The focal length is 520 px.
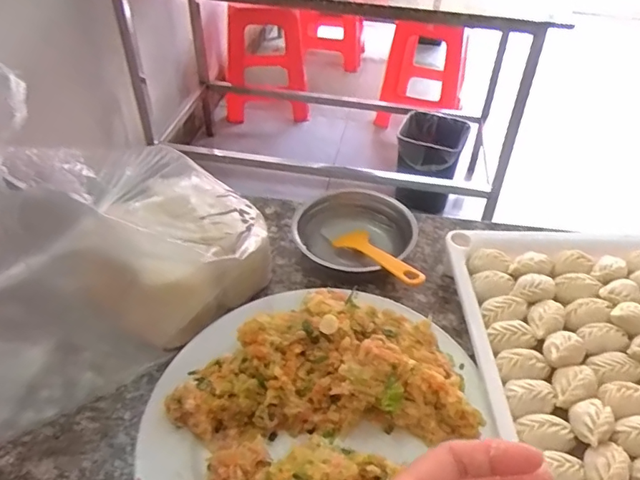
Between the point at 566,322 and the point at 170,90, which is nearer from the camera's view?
the point at 566,322

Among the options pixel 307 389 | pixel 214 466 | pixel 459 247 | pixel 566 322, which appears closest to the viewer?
pixel 214 466

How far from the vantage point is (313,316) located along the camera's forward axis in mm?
402

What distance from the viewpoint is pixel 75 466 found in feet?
1.229

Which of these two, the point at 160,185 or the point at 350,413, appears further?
the point at 160,185

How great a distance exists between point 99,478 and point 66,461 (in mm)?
29

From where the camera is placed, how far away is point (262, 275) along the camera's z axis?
479 millimetres

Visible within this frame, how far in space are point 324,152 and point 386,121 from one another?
0.299m

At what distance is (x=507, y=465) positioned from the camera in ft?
0.753

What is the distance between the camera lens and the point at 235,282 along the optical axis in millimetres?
442

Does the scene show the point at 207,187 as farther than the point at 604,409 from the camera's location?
Yes

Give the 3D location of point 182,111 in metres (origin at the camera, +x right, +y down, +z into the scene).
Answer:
(-0.493, -0.471, 1.912)

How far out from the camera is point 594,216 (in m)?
1.922

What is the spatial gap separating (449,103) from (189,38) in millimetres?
997

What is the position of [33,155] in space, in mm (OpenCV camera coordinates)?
(-242, -72, 455)

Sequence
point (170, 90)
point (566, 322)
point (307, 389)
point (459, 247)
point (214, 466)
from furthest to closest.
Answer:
point (170, 90) → point (459, 247) → point (566, 322) → point (307, 389) → point (214, 466)

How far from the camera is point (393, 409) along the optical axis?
37.5 centimetres

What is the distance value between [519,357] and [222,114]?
2018 millimetres

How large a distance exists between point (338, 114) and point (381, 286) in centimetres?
179.9

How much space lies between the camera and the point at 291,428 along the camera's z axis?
37.4cm

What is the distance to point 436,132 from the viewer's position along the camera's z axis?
5.717 feet

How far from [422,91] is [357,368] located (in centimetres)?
218.1

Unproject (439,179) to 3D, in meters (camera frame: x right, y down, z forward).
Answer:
(0.381, -0.190, 1.596)
